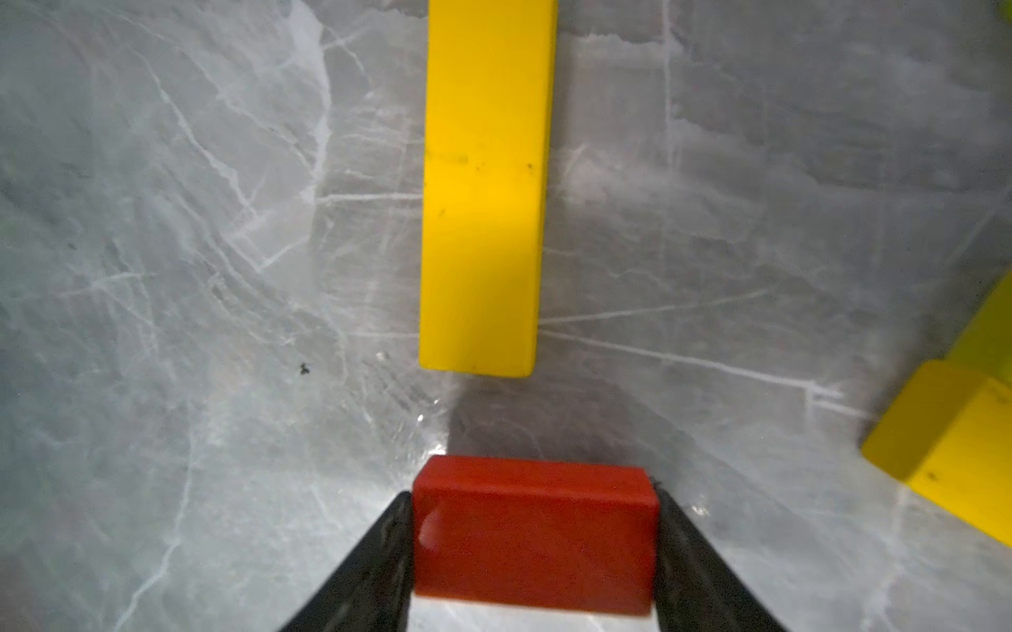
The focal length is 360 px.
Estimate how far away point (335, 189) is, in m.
0.104
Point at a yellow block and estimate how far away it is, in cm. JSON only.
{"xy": [490, 40], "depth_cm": 8.2}
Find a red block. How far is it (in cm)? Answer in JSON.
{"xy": [528, 532], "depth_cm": 8.4}
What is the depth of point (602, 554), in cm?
8.3
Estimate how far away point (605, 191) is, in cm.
9.7
